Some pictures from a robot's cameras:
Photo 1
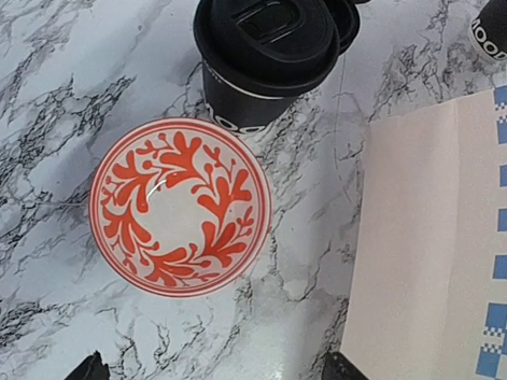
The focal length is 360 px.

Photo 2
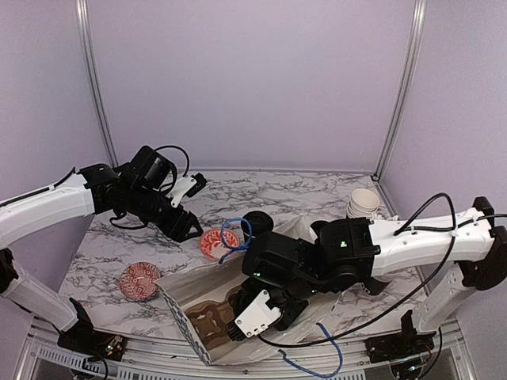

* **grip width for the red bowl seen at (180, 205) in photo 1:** 11.5 cm.
